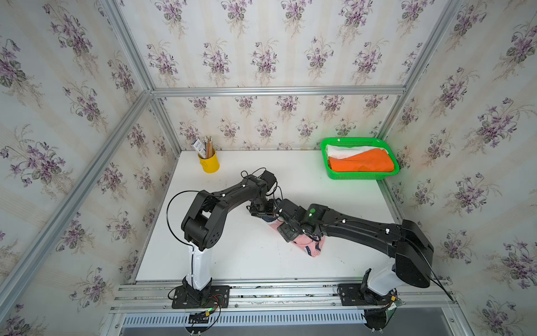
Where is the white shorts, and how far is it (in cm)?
(339, 153), 112.4 cm
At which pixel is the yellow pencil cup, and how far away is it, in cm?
(211, 165), 106.2 cm
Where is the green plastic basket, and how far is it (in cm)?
(336, 175), 103.8 cm
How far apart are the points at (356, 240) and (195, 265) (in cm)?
43.8
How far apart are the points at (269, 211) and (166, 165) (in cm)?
66.7
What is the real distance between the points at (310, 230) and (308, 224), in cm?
1.6
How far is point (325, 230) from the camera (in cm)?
53.1
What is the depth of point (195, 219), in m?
0.526
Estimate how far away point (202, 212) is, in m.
0.579
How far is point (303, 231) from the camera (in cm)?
56.7
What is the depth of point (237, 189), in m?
0.619
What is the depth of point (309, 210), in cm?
59.6
